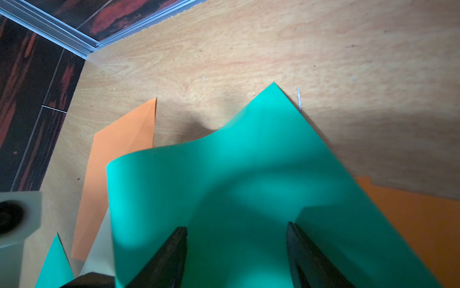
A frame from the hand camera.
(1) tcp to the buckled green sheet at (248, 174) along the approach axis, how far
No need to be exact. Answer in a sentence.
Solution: Ignoring sideways offset, the buckled green sheet at (248, 174) is ahead of the fingertips along the tool axis by 3cm.
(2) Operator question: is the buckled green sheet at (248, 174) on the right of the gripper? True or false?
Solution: True
